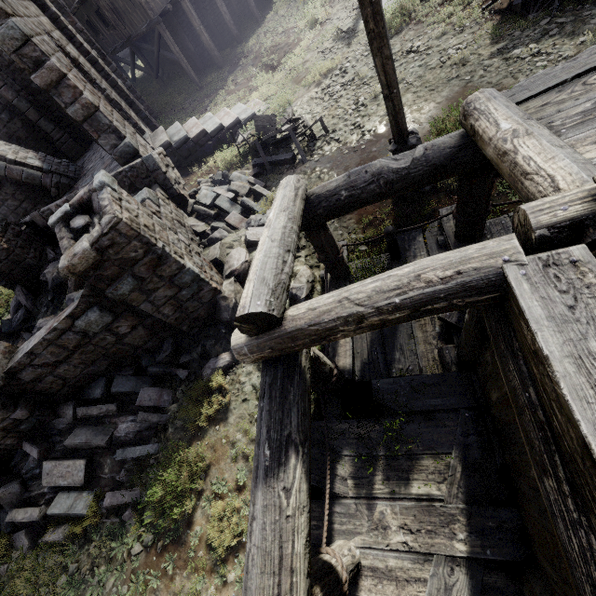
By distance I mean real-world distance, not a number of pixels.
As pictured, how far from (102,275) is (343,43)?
14054 mm

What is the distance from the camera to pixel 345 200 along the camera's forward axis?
161 inches

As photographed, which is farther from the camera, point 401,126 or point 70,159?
point 70,159

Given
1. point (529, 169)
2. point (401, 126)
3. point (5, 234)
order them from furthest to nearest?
point (5, 234), point (401, 126), point (529, 169)

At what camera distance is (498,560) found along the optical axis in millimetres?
3176

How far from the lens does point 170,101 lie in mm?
20797

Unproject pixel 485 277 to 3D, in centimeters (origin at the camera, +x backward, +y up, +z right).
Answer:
(-178, 12, 112)

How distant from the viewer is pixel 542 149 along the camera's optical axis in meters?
2.12

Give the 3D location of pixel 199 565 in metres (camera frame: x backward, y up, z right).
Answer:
(-4.54, -4.07, -1.50)

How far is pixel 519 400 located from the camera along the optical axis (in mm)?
1799

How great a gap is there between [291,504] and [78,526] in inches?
219

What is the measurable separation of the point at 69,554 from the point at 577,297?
8208mm

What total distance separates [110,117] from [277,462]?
1168 centimetres

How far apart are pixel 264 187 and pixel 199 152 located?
5327 mm

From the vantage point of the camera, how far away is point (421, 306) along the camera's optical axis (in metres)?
2.04

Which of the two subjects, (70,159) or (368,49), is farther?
(70,159)

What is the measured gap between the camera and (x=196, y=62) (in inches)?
853

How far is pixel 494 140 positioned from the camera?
2590 mm

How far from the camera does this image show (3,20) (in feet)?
25.1

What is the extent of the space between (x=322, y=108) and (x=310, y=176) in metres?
3.67

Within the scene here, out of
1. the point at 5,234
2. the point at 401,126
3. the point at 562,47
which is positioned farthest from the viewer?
the point at 5,234

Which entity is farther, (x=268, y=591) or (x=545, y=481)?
(x=268, y=591)

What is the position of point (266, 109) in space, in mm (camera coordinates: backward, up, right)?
(-13203, 8355, -1382)
